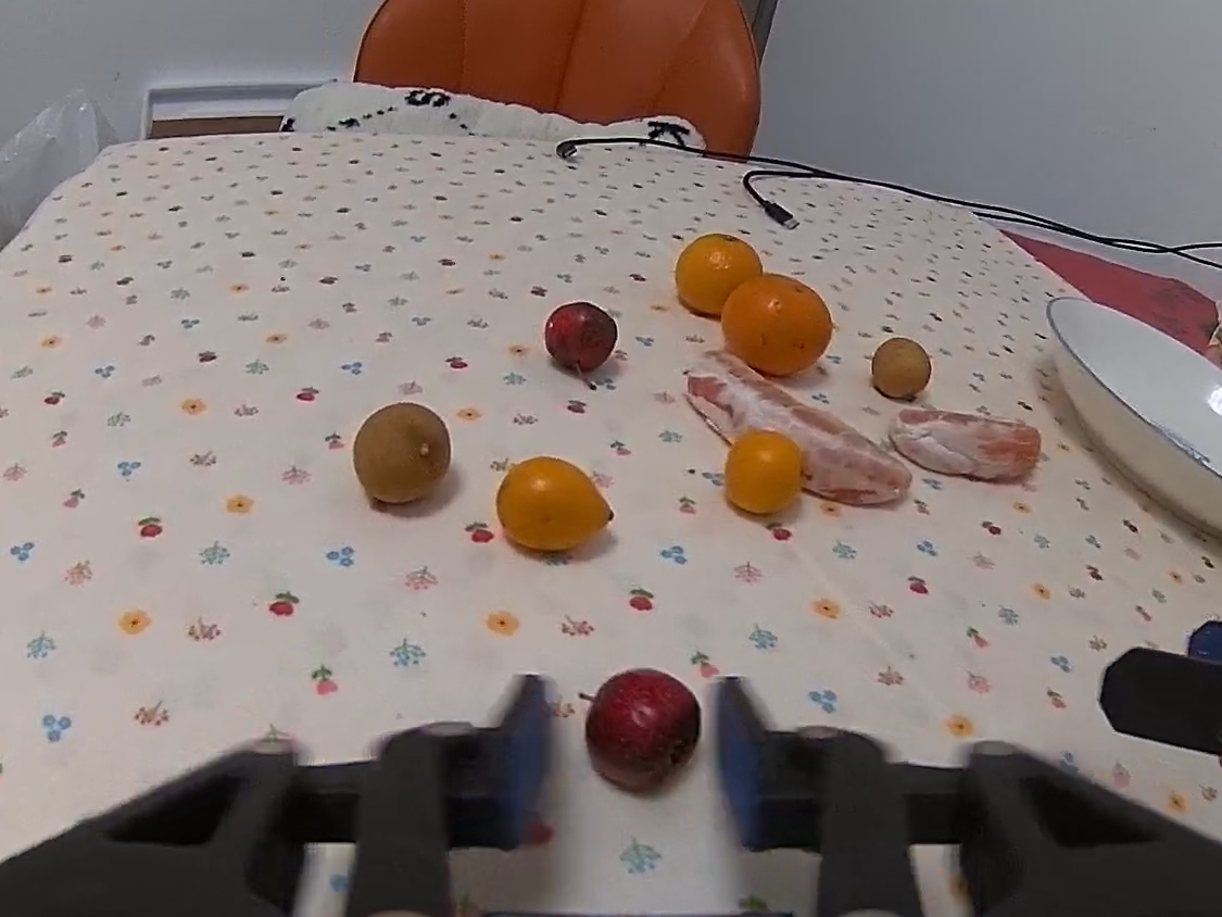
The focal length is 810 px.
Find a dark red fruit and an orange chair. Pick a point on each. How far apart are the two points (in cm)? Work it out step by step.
Dark red fruit: pixel (644, 728), depth: about 15.5 cm
Orange chair: pixel (563, 41), depth: about 88.6 cm
Gap in the image plane: about 62.7 cm
Depth gap = 88.6 - 15.5 = 73.1 cm
Distance = sqrt(gap in the image plane^2 + depth gap^2) = sqrt(62.7^2 + 73.1^2) = 96.3 cm
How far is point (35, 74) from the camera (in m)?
1.134
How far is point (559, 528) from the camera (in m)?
0.208
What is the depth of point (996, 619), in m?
0.236
